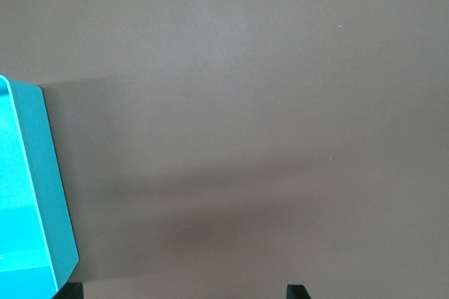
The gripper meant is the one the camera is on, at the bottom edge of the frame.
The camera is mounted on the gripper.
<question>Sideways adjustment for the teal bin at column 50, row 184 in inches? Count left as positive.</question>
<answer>+9</answer>
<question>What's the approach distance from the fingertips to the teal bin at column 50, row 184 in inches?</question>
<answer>13</answer>
